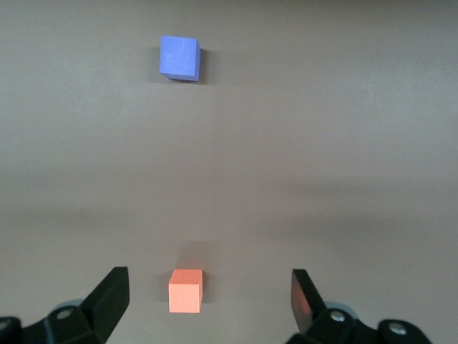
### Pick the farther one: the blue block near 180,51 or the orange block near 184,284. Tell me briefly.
The orange block is the more distant one.

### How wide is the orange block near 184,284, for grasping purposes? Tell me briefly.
It measures about 6.5 cm.

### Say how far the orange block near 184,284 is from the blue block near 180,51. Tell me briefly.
The distance is about 43.2 cm.

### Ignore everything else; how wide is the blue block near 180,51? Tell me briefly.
Best guess: 6.6 cm.

